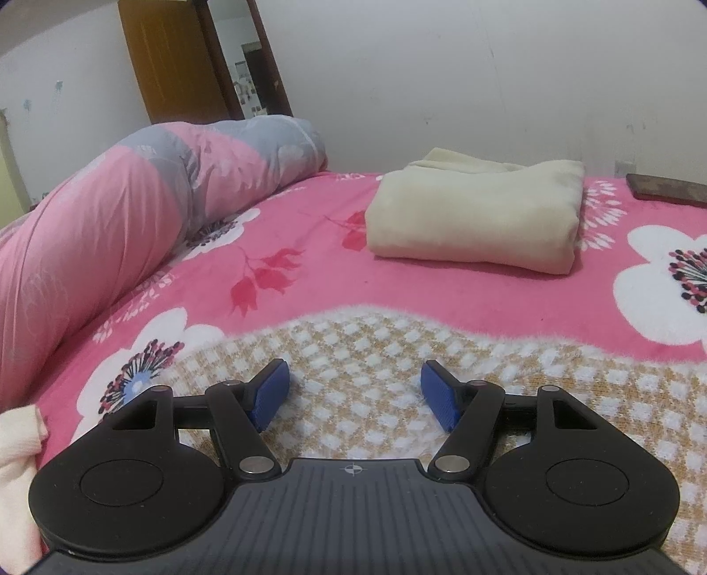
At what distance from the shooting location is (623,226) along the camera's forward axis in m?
0.28

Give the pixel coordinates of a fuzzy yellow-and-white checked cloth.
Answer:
(398,354)

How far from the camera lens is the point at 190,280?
479mm

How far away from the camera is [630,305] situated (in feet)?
0.64

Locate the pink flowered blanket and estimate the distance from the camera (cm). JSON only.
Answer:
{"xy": [309, 274], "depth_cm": 39.4}

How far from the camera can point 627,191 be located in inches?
13.00

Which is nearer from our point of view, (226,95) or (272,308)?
(272,308)

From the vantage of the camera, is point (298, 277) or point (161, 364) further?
point (298, 277)

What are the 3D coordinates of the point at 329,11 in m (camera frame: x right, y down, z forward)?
(-0.112, -1.327, 1.149)

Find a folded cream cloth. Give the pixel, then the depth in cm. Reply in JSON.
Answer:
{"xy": [475, 217], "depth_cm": 29.0}

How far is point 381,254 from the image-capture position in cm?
37.1

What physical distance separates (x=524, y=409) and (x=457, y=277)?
230 millimetres

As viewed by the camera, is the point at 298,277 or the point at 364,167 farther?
the point at 364,167

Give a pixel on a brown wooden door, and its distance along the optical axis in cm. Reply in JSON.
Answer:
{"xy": [177, 58], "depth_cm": 161.7}

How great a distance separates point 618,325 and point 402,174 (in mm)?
300

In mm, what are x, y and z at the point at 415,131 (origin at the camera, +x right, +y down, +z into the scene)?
(270, -704, 1314)

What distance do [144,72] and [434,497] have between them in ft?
7.75

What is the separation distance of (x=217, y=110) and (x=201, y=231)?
1.95m

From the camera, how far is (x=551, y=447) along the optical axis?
0.06 metres

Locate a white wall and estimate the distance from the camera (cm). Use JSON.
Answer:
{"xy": [442, 80], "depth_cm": 108.6}

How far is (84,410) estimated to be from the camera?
0.28m

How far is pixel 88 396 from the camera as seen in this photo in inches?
11.85
